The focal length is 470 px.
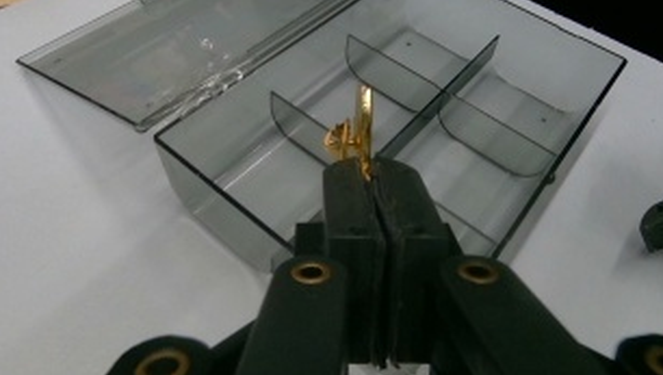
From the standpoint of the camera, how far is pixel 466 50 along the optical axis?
0.903ft

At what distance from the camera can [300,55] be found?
0.724ft

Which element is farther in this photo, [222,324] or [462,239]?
[462,239]

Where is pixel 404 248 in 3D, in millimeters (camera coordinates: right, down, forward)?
(12, 10, 77)

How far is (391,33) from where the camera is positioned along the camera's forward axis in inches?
11.14

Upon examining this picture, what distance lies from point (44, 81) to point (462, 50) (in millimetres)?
233

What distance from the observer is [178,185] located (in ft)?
0.619

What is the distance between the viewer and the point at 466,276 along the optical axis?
0.237ft

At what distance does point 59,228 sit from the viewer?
7.70 inches

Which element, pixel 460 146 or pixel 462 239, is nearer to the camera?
pixel 462 239

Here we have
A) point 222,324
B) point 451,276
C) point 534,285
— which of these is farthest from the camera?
point 534,285

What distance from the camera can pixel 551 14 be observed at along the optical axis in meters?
0.320

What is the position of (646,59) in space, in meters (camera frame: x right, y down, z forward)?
(0.196, -0.080, 0.293)

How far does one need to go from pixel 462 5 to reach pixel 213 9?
0.478 feet

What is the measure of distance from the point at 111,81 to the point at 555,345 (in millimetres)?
218

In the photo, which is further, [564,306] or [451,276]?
[564,306]

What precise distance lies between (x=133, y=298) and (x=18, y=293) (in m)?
0.044

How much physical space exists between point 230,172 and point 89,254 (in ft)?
0.223

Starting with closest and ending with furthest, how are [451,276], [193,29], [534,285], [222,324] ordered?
1. [451,276]
2. [222,324]
3. [534,285]
4. [193,29]

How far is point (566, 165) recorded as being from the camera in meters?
0.240

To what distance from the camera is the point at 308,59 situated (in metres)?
0.229

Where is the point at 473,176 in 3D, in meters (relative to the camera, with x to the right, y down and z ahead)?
(0.069, -0.005, 0.230)

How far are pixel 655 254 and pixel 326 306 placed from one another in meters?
0.210
